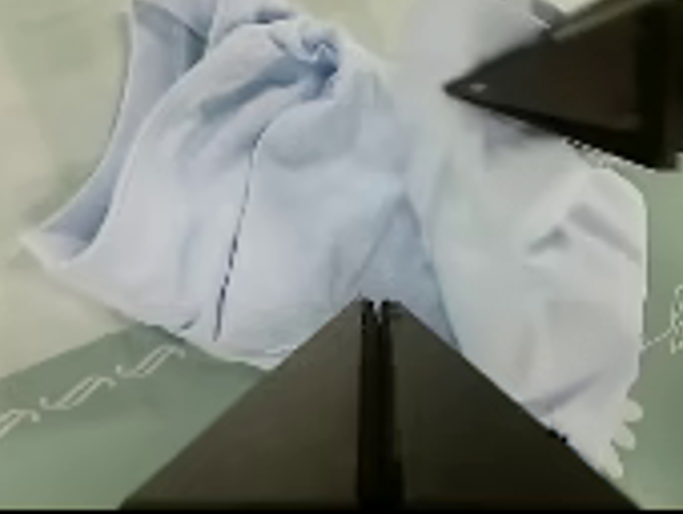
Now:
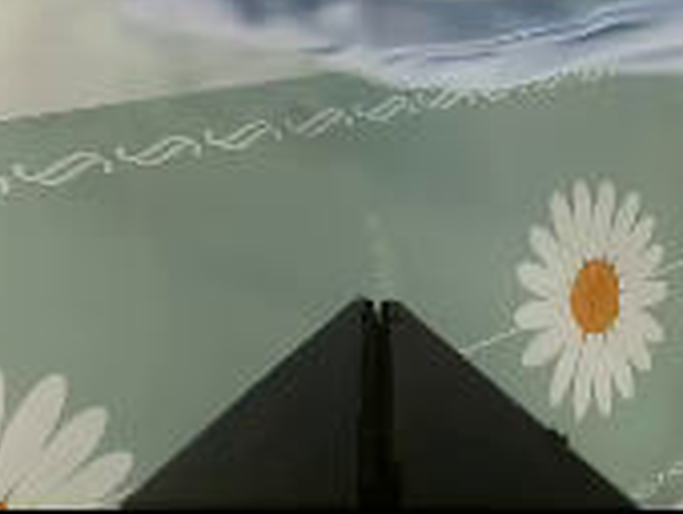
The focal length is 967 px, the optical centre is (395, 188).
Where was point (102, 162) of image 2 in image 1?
[106, 381]
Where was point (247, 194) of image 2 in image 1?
[229, 378]
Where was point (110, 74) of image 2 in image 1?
[102, 312]
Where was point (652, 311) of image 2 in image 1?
[626, 393]
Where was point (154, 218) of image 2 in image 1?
[155, 414]
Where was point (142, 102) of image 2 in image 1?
[131, 327]
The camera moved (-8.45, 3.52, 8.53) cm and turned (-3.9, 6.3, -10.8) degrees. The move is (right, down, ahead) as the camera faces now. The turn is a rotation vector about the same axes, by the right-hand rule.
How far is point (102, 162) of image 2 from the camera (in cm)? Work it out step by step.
Same point in image 1: (106, 381)
Lens distortion: small
Corrected for the turn = (106, 381) rotated by (3.9, -6.3, 10.8) degrees = (-37, 251)
Shift in x = -37 - 102 = -139 px
Pixels from centre = -37 - 395 = -432 px
Depth = (focal length * move right - pixels from centre * move ahead) / shift = (967 * (-8.45) - (-432) * 8.53) / (-139) = (-8171.15 - (-3684.96)) / (-139) = -4486.19 / (-139) = 32.3 cm
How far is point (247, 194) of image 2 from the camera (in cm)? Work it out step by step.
Same point in image 1: (229, 378)
Lens distortion: small
Corrected for the turn = (229, 378) rotated by (3.9, -6.3, 10.8) degrees = (92, 270)
Shift in x = 92 - 247 = -155 px
Pixels from centre = 92 - 395 = -303 px
Depth = (focal length * move right - pixels from centre * move ahead) / shift = (967 * (-8.45) - (-303) * 8.53) / (-155) = (-8171.15 - (-2584.59)) / (-155) = -5586.56 / (-155) = 36.0 cm
